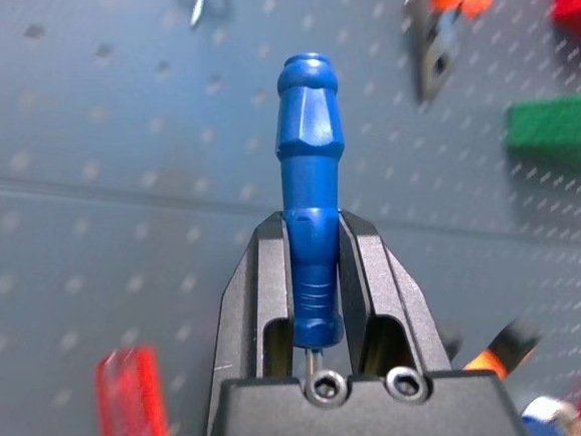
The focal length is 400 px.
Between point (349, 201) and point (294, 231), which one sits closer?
point (294, 231)

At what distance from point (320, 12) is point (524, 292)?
285 millimetres

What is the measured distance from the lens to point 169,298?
180 millimetres

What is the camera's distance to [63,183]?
157 mm

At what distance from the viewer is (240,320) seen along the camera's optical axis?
8.3 centimetres

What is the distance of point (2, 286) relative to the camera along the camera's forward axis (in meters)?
0.148

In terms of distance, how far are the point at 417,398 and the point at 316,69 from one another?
3.68 inches

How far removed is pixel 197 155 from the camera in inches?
7.19

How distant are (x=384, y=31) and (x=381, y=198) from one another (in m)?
0.101

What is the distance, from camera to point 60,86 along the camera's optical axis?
0.505ft

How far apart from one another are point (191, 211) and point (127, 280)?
41 mm

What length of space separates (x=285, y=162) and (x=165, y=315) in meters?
0.102

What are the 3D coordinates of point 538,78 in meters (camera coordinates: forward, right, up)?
(0.326, 0.209, 0.117)

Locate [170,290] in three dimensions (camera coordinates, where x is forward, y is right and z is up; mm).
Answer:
(180, -54, -33)

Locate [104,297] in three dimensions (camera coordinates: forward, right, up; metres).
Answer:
(0.167, -0.078, -0.034)

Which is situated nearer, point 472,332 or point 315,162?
point 315,162

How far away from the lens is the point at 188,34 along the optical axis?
177 mm

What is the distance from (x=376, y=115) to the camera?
237mm

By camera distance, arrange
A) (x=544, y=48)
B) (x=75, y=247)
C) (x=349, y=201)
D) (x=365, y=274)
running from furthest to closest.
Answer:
(x=544, y=48) > (x=349, y=201) > (x=75, y=247) > (x=365, y=274)

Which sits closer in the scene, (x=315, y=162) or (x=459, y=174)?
(x=315, y=162)

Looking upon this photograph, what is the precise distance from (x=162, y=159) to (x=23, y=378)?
0.100m

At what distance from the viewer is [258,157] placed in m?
0.198

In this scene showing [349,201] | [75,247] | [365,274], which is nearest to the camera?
[365,274]
